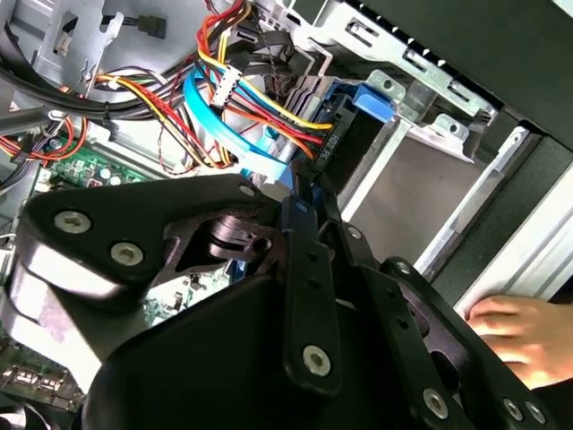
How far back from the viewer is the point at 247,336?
0.072 meters

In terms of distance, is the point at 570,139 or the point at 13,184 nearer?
the point at 570,139

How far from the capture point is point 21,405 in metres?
0.302

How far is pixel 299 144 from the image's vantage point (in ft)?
0.496

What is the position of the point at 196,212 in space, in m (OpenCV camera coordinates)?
(-0.023, 0.000, 0.093)

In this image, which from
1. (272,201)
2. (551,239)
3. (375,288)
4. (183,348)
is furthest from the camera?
(551,239)

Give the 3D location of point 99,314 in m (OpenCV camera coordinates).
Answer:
(-0.036, 0.020, 0.068)

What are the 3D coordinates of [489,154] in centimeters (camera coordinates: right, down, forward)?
(8.5, -2.4, 14.6)

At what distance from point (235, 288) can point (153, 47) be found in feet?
0.831

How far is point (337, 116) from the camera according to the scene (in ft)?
0.501

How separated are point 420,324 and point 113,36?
23.2cm

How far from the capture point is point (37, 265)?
0.217ft

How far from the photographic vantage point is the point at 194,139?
225mm

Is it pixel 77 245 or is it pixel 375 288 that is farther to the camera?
pixel 375 288

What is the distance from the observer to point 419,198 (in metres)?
0.225

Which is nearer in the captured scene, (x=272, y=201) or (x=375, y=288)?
(x=375, y=288)

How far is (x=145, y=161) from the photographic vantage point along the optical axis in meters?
0.295

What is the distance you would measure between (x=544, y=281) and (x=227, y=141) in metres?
0.408

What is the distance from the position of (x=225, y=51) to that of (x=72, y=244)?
17.7cm

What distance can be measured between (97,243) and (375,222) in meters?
0.229

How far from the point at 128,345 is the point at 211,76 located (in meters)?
0.112

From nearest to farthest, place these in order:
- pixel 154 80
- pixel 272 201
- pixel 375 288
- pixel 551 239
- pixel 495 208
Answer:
pixel 375 288 < pixel 272 201 < pixel 495 208 < pixel 154 80 < pixel 551 239

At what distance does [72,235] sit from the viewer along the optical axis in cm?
6.7
